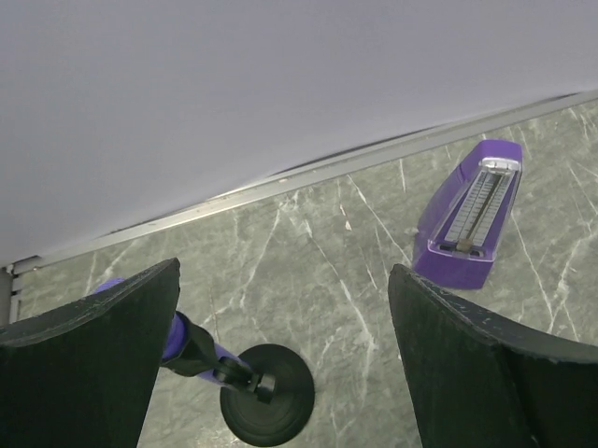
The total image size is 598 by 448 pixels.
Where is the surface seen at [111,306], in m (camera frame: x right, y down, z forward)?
(-0.049, 0.021, 0.096)

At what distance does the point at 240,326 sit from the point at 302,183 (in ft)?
0.81

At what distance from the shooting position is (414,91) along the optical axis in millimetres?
558

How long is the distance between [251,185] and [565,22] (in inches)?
20.34

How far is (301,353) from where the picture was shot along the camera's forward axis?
0.47 m

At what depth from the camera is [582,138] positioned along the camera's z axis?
1.936 ft

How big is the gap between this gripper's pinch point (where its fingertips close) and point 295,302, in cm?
36.4

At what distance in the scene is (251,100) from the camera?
0.48 m

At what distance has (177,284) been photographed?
15.1 centimetres

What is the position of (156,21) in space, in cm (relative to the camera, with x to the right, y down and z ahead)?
(-14.0, -20.4, 36.0)

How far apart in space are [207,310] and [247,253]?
9.9 centimetres

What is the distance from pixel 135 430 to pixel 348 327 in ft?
1.29

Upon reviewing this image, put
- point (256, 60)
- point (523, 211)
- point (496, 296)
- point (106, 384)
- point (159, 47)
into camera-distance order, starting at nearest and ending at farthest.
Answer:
point (106, 384)
point (159, 47)
point (256, 60)
point (496, 296)
point (523, 211)

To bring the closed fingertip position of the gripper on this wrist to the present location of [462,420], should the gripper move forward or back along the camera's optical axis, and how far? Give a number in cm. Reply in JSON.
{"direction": "back", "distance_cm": 6.7}

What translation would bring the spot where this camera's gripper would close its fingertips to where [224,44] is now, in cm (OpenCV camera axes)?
(-7.5, -21.9, 25.3)

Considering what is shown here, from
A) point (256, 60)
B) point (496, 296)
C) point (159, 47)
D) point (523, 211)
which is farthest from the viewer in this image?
point (523, 211)

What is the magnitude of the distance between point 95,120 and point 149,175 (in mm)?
120

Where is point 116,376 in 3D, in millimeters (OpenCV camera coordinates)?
(-49, 41, 99)

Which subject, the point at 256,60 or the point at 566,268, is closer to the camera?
the point at 256,60

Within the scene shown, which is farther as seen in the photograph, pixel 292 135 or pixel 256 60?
pixel 292 135

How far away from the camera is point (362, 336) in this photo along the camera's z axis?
47.3cm

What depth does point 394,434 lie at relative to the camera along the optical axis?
16.37 inches

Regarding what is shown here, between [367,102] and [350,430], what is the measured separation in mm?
446

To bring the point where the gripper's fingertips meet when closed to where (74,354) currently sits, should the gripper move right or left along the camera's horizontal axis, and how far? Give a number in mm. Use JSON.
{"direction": "left", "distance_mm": 43}

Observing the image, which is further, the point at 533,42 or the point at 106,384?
the point at 533,42

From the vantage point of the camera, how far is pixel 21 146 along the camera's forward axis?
1.395ft

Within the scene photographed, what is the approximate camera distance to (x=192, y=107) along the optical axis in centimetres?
46.1
